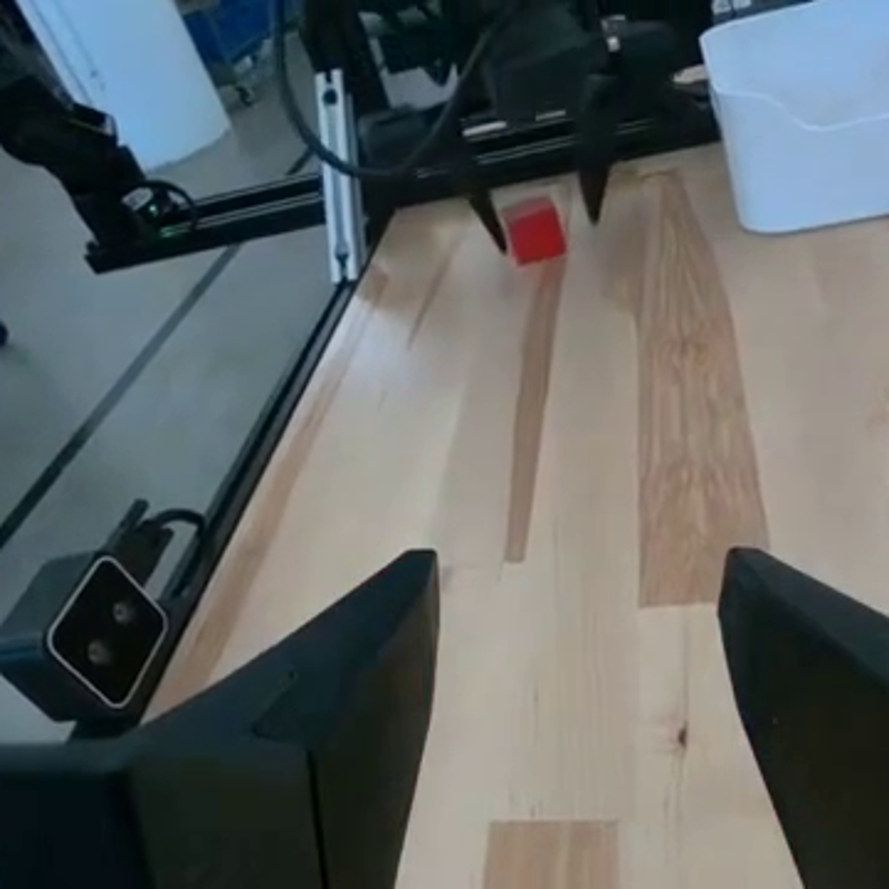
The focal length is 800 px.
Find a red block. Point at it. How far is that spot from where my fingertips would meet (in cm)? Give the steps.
Where the fingertips would meet: at (582, 588), depth ~ 10.9 cm
Red block: at (537, 243), depth ~ 49.3 cm
Ahead = object depth - fingertip depth = 49.3 - 10.9 = 38.4 cm
Right of the fingertips ~ 0.9 cm
Down from the fingertips ~ -14.8 cm
Straight-line distance = sqrt(ahead**2 + right**2 + down**2) = sqrt(38.4**2 + 0.9**2 + (-14.8)**2) = 41.2 cm
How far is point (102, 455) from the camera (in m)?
2.075
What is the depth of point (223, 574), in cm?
35.2
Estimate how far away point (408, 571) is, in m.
0.097
